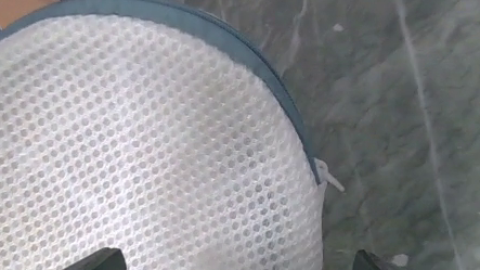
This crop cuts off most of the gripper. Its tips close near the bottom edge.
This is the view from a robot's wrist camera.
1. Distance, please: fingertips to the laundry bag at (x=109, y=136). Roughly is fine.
About 7cm straight-line.
